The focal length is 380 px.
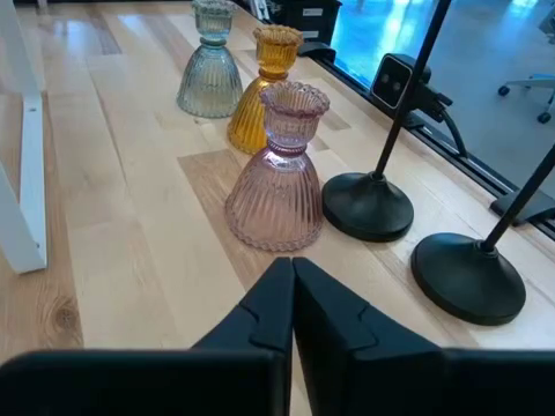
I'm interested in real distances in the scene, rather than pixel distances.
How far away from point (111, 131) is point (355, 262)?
235mm

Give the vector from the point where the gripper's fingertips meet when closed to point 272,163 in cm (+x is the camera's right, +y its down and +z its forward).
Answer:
(-0.8, -4.8, 12.1)

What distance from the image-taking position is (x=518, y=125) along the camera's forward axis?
7.747 feet

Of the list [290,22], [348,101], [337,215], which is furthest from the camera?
[290,22]

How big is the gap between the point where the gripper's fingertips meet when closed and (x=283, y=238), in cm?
13.2

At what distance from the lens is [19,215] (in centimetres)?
17.7

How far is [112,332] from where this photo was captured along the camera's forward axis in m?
0.186

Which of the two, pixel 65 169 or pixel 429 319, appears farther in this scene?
pixel 65 169

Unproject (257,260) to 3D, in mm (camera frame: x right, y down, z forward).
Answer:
(-13, 33, 237)

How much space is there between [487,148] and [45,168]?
228.4cm

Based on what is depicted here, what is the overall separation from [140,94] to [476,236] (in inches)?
13.17

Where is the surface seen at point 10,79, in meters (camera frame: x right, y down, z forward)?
(-0.273, -0.132, 0.368)

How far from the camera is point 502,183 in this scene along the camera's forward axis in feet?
1.105

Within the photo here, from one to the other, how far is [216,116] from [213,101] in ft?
0.047

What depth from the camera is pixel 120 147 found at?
0.307 meters

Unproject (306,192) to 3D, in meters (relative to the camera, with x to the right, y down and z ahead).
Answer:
(0.019, -0.010, 0.243)

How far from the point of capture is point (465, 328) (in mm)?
218

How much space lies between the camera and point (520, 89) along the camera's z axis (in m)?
2.794

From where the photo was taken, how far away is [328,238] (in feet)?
0.854

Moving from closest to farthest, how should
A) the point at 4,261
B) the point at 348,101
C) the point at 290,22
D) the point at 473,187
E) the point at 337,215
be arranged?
the point at 4,261
the point at 337,215
the point at 473,187
the point at 348,101
the point at 290,22

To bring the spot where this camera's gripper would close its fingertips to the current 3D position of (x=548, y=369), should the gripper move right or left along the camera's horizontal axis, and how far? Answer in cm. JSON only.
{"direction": "right", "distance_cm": 2.1}

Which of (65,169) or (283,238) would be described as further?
(65,169)

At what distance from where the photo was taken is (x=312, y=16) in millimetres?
770

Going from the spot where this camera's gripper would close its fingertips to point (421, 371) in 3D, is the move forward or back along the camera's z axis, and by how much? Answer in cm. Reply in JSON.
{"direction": "back", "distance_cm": 7.1}

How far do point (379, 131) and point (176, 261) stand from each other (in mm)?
252

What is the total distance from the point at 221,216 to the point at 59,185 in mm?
120

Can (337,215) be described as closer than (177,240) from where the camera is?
No
